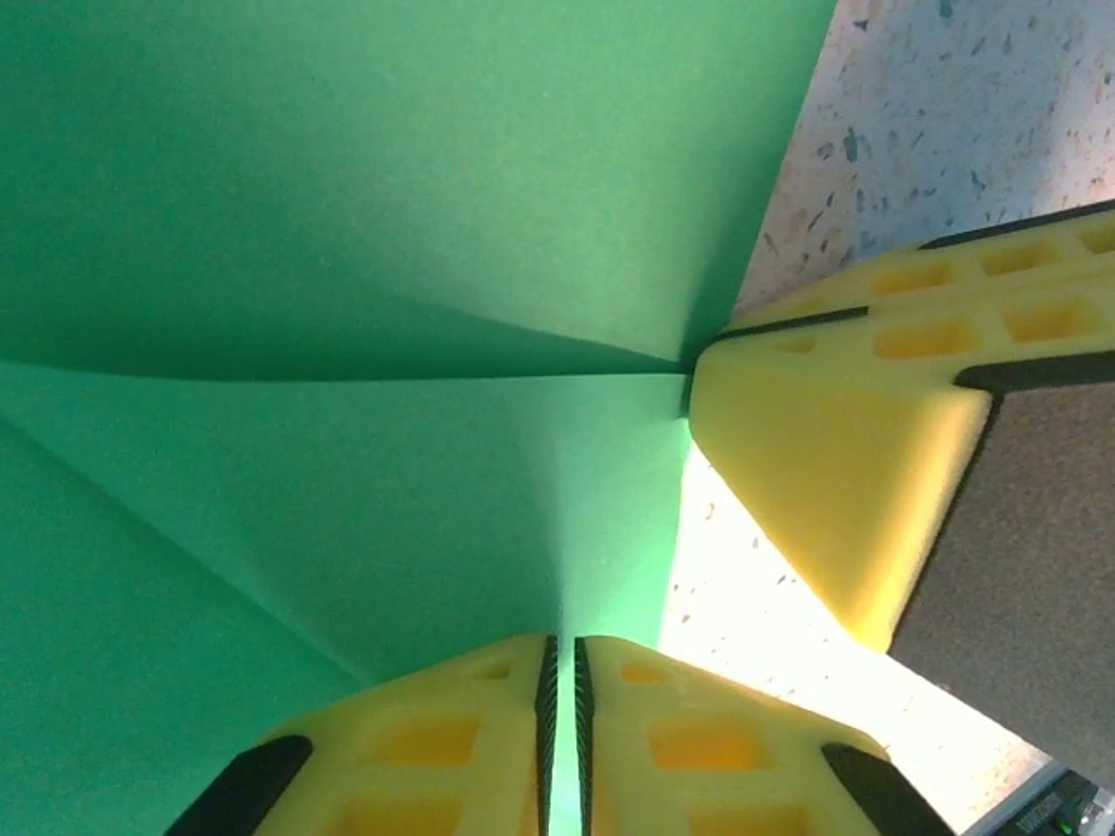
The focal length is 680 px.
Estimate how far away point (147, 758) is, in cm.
7.3
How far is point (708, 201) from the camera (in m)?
0.09
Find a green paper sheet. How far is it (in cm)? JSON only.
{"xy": [408, 523], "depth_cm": 8.2}
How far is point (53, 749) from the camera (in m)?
0.07
